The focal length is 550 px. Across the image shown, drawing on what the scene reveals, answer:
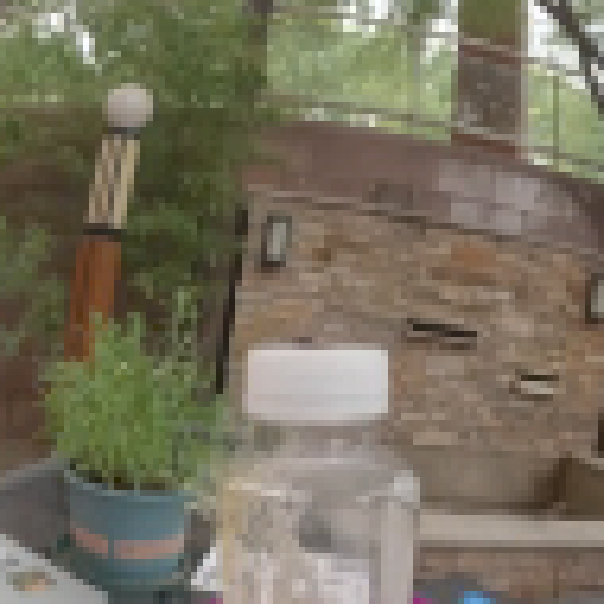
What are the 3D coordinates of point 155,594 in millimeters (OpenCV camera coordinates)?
(-151, 289, 490)

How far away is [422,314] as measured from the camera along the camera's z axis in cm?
306.0

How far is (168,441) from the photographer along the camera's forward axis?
1.826 feet

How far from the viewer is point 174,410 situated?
1.899 feet

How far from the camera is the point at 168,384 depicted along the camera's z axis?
59.0cm

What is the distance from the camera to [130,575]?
0.51 m

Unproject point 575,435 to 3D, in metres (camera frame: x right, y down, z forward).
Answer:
(1.703, 0.786, 3.086)

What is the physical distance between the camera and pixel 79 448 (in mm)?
535

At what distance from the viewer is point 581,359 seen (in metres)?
3.08

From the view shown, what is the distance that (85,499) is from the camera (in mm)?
521

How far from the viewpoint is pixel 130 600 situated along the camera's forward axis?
0.47 metres
